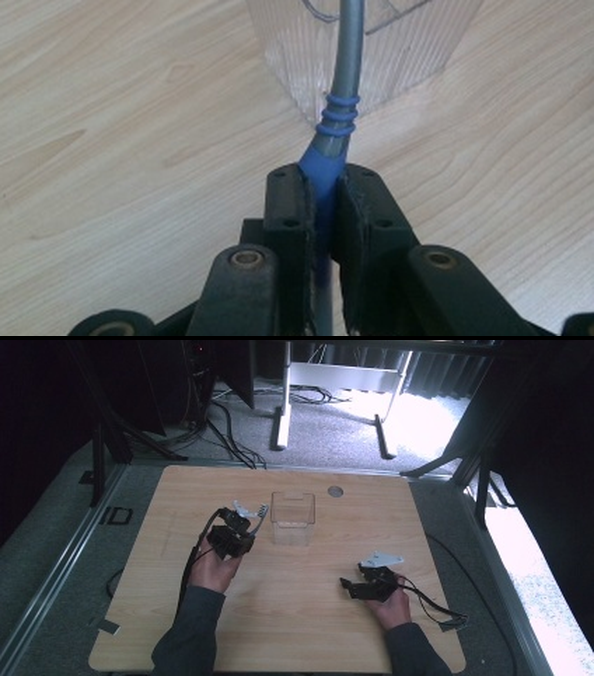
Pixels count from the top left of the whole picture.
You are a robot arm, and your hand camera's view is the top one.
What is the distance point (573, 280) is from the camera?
0.21 m

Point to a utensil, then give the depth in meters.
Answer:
(340, 104), 0.093 meters

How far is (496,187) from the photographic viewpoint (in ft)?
0.76

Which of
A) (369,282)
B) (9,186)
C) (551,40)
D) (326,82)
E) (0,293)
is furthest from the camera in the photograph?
(551,40)

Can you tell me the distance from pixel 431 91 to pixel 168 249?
0.624 feet

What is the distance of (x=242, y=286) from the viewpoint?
6.4cm

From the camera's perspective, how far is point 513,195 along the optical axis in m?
0.23

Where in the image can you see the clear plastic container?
[405, 29]

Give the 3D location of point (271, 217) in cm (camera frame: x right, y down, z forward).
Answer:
(-0.5, 1.0, 8.3)

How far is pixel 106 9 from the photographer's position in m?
0.29

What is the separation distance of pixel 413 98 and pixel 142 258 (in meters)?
0.19

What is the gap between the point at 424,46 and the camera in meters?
0.21

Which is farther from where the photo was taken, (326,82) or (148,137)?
(148,137)

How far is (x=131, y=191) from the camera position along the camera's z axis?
238 millimetres

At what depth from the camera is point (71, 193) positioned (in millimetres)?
239

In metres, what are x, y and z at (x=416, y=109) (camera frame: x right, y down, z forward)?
(0.075, -0.036, 0.253)

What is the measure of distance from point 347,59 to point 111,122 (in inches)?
8.41

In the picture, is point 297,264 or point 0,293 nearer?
point 297,264
